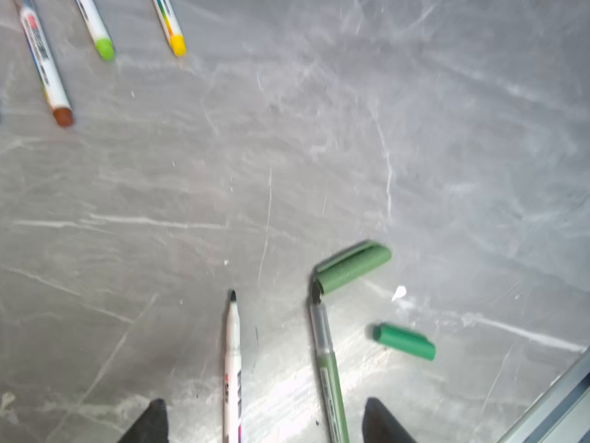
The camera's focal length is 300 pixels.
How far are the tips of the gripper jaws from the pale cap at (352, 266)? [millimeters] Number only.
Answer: 129
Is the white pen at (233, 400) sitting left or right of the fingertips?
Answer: left
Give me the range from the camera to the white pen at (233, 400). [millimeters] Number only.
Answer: 177
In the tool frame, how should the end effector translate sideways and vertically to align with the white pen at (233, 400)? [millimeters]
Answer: left: 20; down: 68
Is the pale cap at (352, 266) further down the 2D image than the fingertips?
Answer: no
